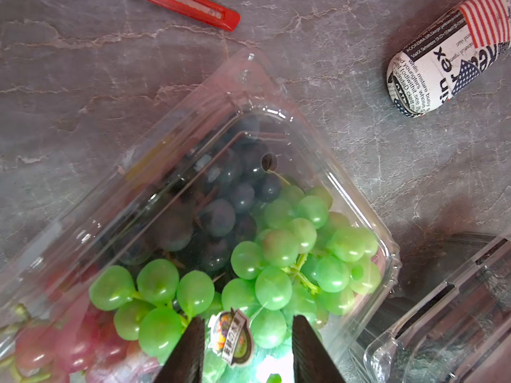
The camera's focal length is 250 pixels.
Would the jaws have to travel up or down in the wrist-cam image to be aimed directly at the round sticker at x=231, y=338? Answer in a sentence. Answer: Per the wrist feed, pointing the jaws at the round sticker at x=231, y=338 needs a move down.
How far left or right should I steer the arm to line up with the grape punnet at x=242, y=237? Answer in a sentence. Answer: To line the gripper up with the grape punnet at x=242, y=237, it needs to move 0.3cm left.
What is the lateral distance, with direction, from the gripper tips to the round sticker at x=231, y=338? Answer in a sentence. Answer: Relative to the jaws, the side-to-side position of the round sticker at x=231, y=338 is 0.7cm left.
